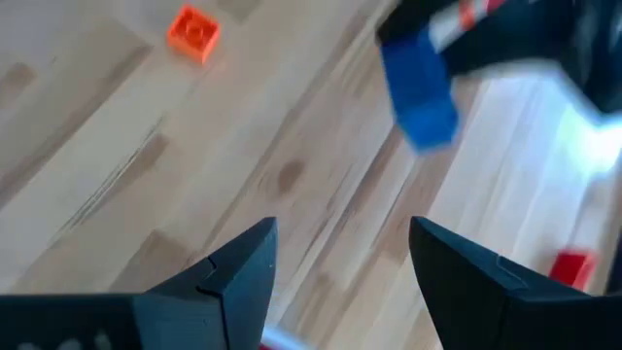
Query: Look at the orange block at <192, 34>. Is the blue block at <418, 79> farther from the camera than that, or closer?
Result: closer
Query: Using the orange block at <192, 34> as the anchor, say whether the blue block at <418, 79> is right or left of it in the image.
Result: right
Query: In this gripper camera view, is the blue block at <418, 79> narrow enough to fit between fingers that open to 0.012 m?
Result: nope
